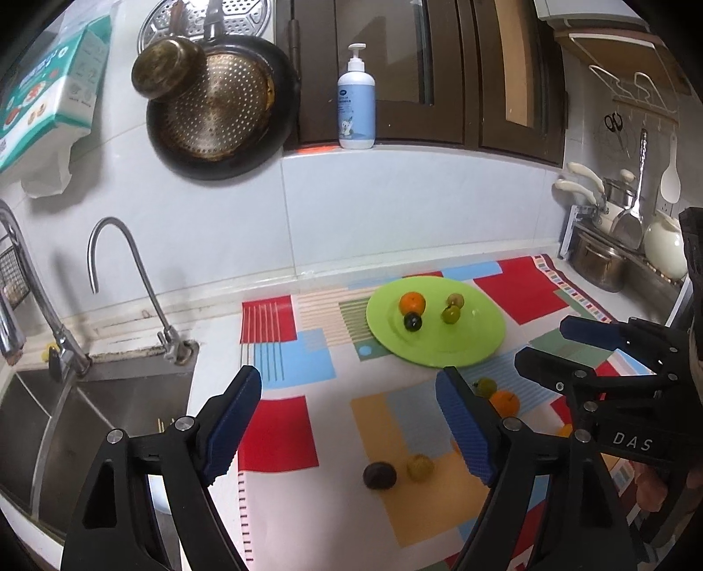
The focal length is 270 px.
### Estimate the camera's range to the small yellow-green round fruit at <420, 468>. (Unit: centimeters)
20.8 cm

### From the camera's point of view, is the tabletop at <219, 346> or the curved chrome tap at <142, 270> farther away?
the tabletop

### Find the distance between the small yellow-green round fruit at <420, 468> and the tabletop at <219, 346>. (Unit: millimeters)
334 mm

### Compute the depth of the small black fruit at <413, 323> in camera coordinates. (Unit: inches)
15.0 in

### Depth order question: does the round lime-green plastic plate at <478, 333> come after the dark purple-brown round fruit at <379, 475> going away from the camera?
yes

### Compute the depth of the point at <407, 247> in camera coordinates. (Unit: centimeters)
49.3 cm

